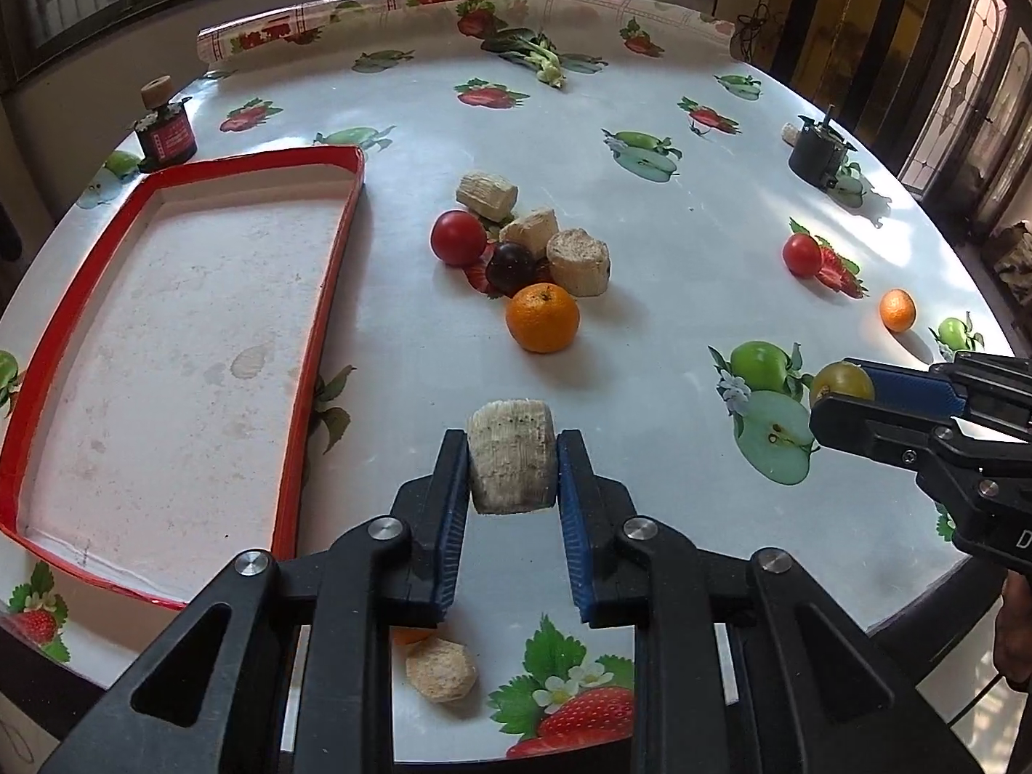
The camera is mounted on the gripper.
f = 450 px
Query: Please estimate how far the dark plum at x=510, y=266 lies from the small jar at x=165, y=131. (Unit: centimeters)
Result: Roughly 36.4 cm in a straight line.
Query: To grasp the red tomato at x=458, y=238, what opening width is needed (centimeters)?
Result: Approximately 3.3 cm.
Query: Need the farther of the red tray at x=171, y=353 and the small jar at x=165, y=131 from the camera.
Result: The small jar is more distant.
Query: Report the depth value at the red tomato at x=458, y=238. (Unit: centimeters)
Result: That's 24.6 cm.
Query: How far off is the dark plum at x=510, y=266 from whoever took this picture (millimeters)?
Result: 237 mm from the camera.
